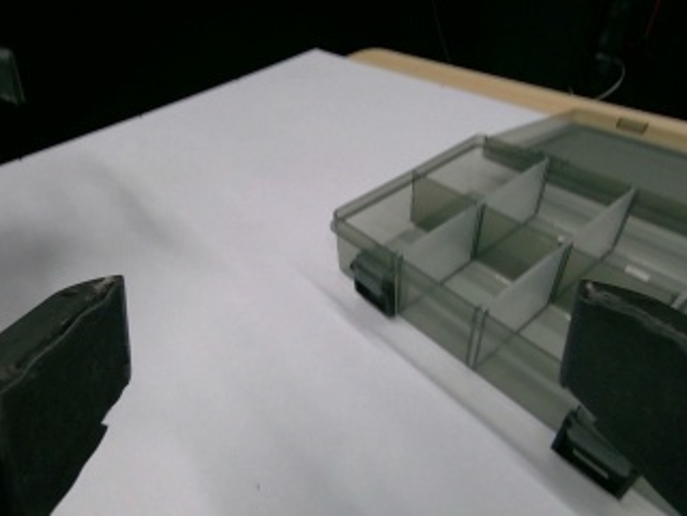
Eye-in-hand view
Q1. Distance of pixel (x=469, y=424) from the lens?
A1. I'd estimate 20.3cm.

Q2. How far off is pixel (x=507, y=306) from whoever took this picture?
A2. I'd say 21.2cm.

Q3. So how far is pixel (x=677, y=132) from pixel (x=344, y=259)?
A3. Just about 27.7cm.

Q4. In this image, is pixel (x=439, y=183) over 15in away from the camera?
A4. No.

